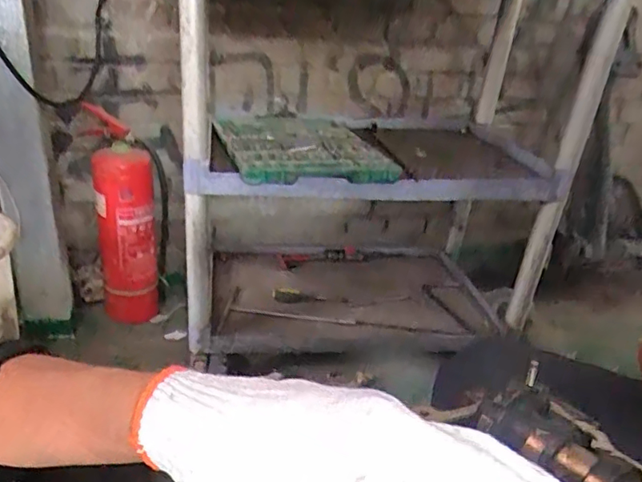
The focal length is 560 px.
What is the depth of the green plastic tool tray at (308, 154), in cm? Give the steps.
Opposite edges: (229, 159), (393, 160)
Actual size ~ 29.4 cm
Size in pixels = sqrt((393 - 229)**2 + (160 - 159)**2) = 164 px
Depth = focal length * actual size / size in pixels = 560 * 29.4 / 164 = 100.4 cm
